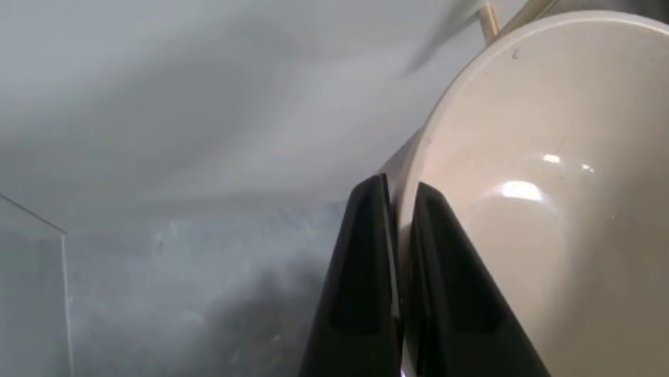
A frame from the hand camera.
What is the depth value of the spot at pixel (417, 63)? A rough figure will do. about 33 centimetres
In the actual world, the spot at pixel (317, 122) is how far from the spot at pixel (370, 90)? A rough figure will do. about 6 centimetres
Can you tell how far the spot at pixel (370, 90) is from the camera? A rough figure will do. about 35 centimetres
